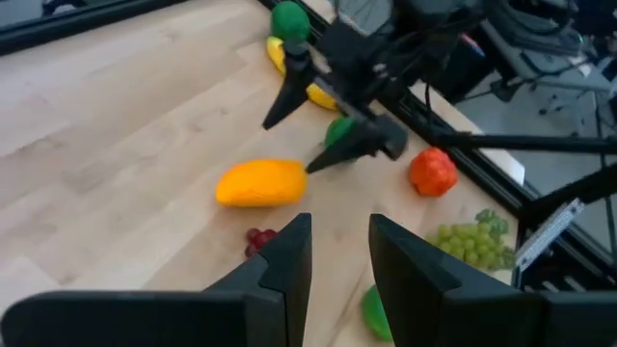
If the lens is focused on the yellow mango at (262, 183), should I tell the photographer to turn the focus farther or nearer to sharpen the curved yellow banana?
farther
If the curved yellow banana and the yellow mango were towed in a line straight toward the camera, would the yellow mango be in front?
yes
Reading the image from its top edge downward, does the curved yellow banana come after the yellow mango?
no
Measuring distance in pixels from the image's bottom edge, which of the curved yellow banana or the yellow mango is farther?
the curved yellow banana
